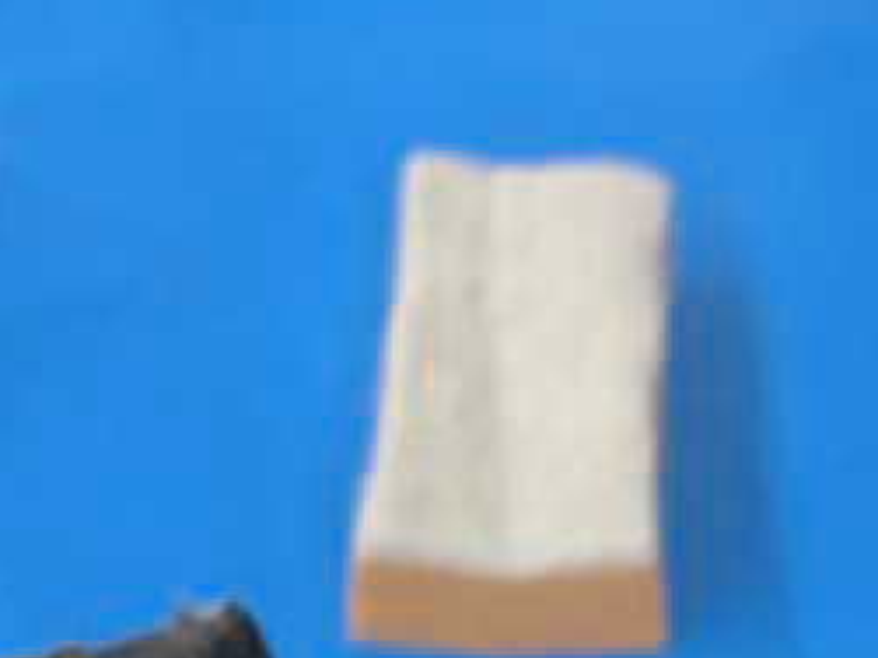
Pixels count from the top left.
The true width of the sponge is 5.4 centimeters.
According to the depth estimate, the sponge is 43.4 centimeters from the camera.
